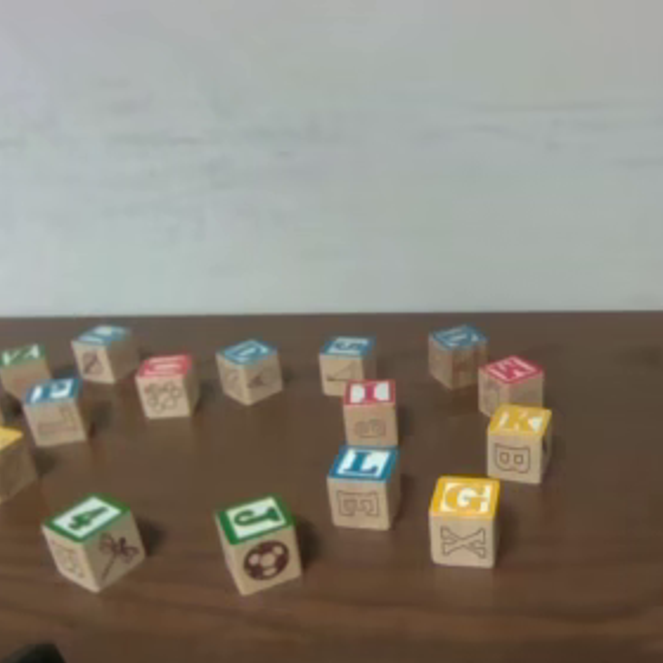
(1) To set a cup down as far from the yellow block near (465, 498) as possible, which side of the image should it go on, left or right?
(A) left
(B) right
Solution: (A) left
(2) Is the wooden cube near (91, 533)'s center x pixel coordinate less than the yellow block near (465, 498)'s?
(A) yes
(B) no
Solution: (A) yes
